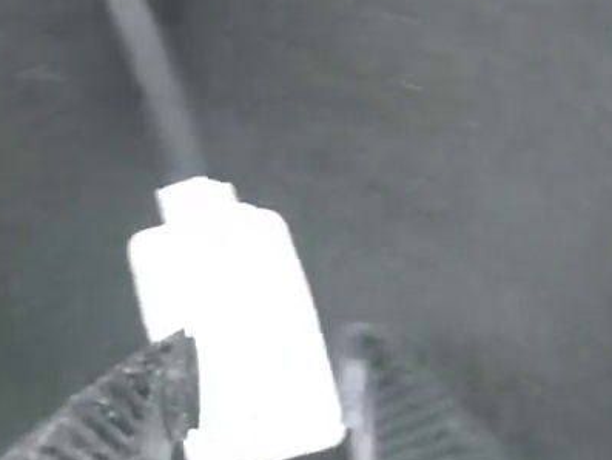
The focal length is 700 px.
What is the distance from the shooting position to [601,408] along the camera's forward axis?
16.3 cm

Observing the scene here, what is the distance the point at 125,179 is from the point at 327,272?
49mm

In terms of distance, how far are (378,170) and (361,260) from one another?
0.066 feet

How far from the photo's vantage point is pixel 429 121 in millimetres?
159

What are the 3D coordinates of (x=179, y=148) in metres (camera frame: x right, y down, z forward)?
(-0.028, -0.018, 0.153)

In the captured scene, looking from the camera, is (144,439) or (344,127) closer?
(144,439)

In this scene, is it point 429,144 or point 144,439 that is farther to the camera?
point 429,144

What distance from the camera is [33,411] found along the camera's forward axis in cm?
15.0

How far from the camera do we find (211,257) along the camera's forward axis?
15.0 centimetres

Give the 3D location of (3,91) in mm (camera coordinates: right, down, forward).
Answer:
(-65, -30, 148)

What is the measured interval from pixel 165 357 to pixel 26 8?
0.276ft

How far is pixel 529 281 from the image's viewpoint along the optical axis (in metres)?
0.161

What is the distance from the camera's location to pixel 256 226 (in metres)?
0.152

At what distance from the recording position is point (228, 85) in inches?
6.06

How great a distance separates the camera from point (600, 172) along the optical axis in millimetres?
163

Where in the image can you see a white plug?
(235, 341)

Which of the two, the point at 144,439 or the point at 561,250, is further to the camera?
the point at 561,250

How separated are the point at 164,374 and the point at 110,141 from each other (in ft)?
0.200
